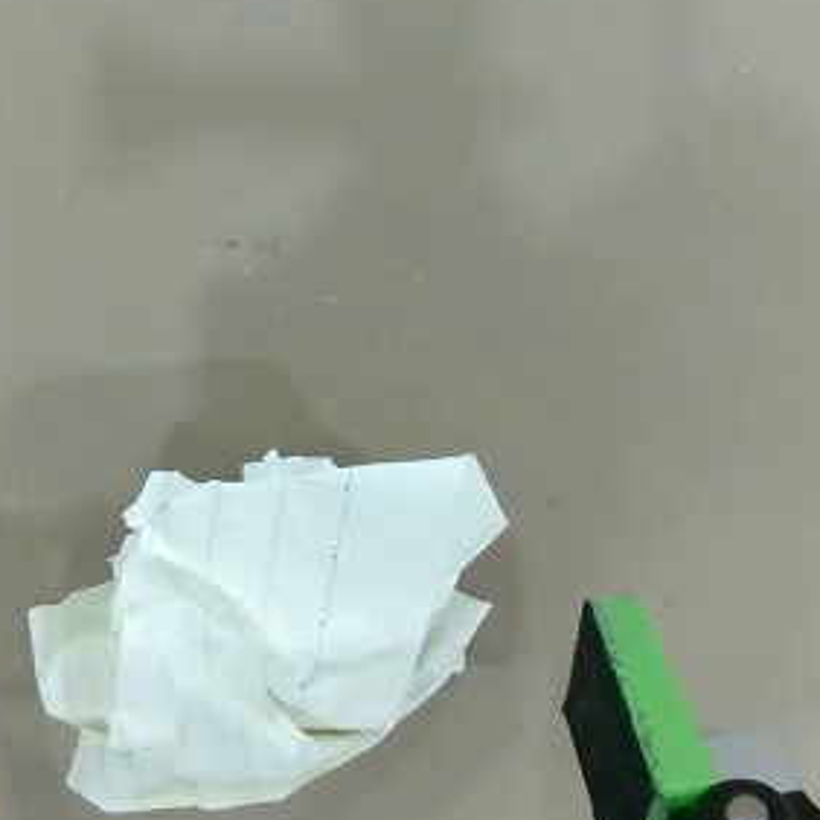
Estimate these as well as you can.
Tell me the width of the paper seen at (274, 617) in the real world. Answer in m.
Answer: 0.057 m
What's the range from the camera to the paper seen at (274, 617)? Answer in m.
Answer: 0.125 m
